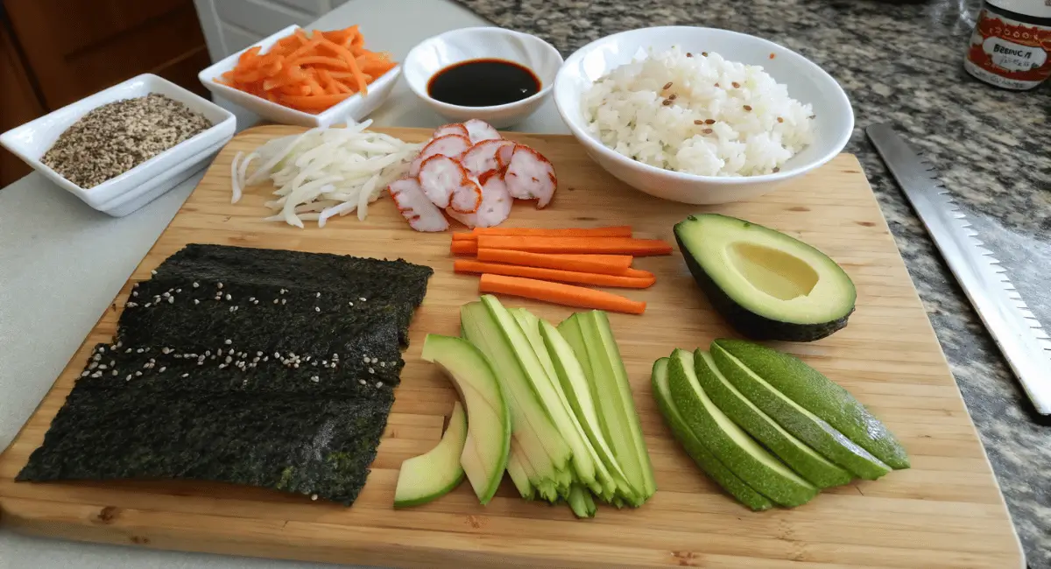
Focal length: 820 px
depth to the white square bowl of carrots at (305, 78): 54.4 centimeters
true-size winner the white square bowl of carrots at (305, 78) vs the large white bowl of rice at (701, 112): the large white bowl of rice
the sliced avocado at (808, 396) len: 10.1 centimeters
